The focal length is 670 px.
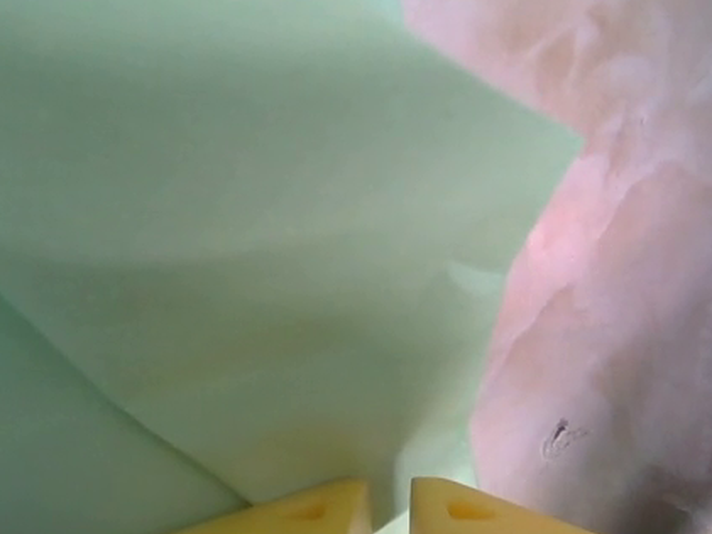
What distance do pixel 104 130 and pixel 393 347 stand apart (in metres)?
0.046

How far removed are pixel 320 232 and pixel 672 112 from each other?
0.077m

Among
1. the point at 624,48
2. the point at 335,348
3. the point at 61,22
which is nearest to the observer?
the point at 61,22

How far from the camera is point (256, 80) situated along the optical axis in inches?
2.74

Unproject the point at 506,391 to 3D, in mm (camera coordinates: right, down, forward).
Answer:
(25, 20, 109)

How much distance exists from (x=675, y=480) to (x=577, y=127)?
10.1 cm

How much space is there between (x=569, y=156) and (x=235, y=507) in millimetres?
71

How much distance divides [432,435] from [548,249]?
3.5 cm

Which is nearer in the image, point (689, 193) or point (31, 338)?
point (31, 338)

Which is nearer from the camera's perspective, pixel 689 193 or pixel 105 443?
pixel 105 443

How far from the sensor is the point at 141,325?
69mm

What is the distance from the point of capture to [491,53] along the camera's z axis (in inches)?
3.49

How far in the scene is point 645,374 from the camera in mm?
135

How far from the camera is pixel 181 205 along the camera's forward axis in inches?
2.67

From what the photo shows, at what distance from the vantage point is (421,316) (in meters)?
0.092

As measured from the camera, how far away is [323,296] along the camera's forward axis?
8.2cm

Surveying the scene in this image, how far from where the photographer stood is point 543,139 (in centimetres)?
9.9

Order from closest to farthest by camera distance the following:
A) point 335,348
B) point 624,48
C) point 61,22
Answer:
point 61,22 → point 335,348 → point 624,48

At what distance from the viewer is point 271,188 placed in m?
0.074

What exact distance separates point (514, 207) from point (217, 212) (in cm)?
4.8

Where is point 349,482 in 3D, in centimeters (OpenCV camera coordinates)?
(-0.1, 2.8, 8.6)

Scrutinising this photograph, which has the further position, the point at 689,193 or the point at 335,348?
the point at 689,193

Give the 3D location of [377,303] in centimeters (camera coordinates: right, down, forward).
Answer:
(0.3, 0.5, 8.7)
